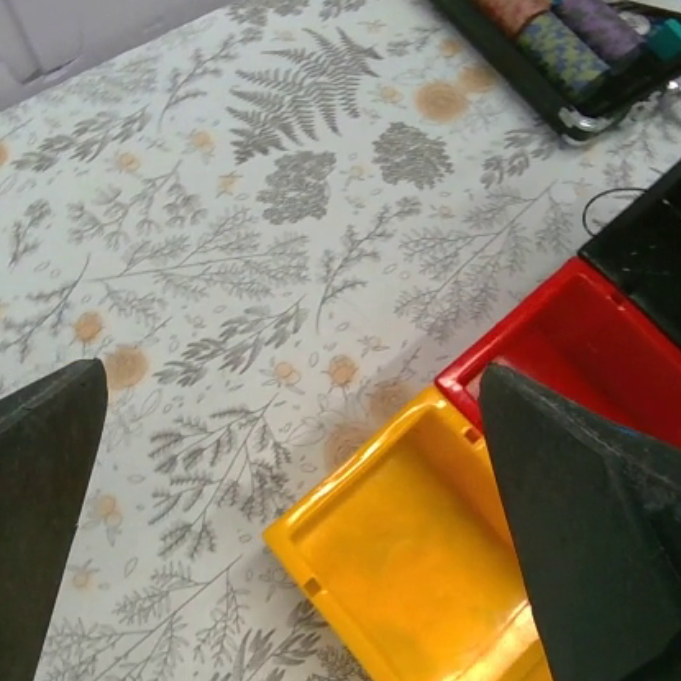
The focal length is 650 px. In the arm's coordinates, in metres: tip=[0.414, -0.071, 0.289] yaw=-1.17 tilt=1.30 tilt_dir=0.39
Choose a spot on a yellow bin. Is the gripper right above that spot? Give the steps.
Yellow bin: at (397, 545)
Going straight down, the gripper lands at: (284, 510)
Offset right in the image ≈ 0.068 m
Offset up in the image ≈ -0.020 m
Image right, in the arm's axes = (cos(yaw), sin(yaw)) = (cos(-1.17), sin(-1.17)) = (0.390, -0.921)
Image up, in the arm's axes = (-sin(yaw), cos(yaw)) = (0.921, 0.390)
Move = offset right · image right + offset up · image up = 0.068 · (0.390, -0.921) + (-0.020) · (0.921, 0.390) = (0.008, -0.070) m
Target = tip + move = (0.414, -0.071) + (0.008, -0.070) = (0.422, -0.141) m
Length of the move = √(0.008² + (-0.070)²) = 0.070 m
Lined up (within 0.02 m)? 0.070 ≥ 0.02, so no
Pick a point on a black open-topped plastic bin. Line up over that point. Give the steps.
Black open-topped plastic bin: at (652, 250)
Going straight down, the gripper lands at: (284, 510)
Offset right in the image ≈ 0.247 m
Offset up in the image ≈ 0.165 m
Image right, in the arm's axes = (cos(yaw), sin(yaw)) = (cos(-1.17), sin(-1.17)) = (0.390, -0.921)
Image up, in the arm's axes = (-sin(yaw), cos(yaw)) = (0.921, 0.390)
Move = offset right · image right + offset up · image up = 0.247 · (0.390, -0.921) + 0.165 · (0.921, 0.390) = (0.248, -0.163) m
Target = tip + move = (0.414, -0.071) + (0.248, -0.163) = (0.662, -0.234) m
Length of the move = √(0.248² + (-0.163)²) = 0.297 m
Lined up before the move (within 0.02 m)? 0.297 ≥ 0.02, so no
